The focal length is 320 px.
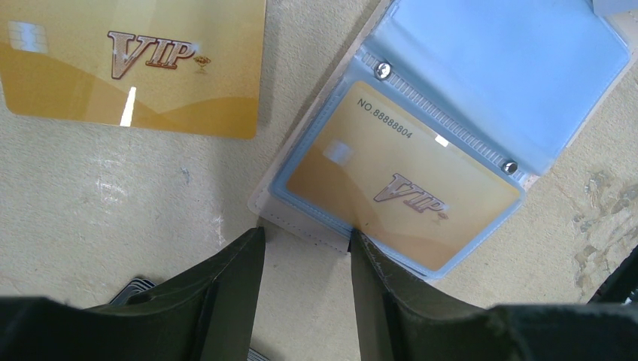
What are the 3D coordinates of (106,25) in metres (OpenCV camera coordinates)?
(-0.072, -0.052, 0.105)

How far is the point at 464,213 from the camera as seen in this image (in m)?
0.148

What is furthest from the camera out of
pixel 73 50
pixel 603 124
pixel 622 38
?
pixel 603 124

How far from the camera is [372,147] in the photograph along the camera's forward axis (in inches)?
5.17

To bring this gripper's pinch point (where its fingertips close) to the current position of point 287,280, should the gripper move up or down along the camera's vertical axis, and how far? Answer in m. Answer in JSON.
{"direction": "down", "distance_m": 0.025}

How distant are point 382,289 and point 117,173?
0.387 feet

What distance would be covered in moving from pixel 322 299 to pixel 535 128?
0.129 metres

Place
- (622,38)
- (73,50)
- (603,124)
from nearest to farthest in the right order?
(73,50)
(622,38)
(603,124)

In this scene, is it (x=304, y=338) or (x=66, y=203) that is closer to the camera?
(x=66, y=203)

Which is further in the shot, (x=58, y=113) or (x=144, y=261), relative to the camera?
(x=144, y=261)

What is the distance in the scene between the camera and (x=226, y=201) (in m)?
0.144

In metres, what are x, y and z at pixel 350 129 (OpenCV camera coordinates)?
(0.010, -0.021, 0.128)

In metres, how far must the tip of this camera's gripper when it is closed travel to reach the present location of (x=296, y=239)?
0.009

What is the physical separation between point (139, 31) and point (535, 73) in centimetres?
14.9

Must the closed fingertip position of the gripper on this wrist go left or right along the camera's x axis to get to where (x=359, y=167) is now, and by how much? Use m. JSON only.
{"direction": "right", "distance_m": 0.023}

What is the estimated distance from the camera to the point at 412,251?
0.153 metres

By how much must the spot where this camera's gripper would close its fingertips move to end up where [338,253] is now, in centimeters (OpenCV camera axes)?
(1.5, 1.1, 1.2)

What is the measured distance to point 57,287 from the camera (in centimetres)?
15.0

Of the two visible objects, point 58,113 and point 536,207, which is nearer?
point 58,113

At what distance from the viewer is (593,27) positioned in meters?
0.125

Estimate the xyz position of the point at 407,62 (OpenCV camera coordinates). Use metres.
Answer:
(0.032, -0.046, 0.123)

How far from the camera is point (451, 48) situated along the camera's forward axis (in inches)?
4.83

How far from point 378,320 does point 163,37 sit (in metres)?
0.111

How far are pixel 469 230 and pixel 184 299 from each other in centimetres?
12.9

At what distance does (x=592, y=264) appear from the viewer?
0.603 ft

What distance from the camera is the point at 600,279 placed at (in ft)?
0.620

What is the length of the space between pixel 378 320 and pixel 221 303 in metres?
0.039
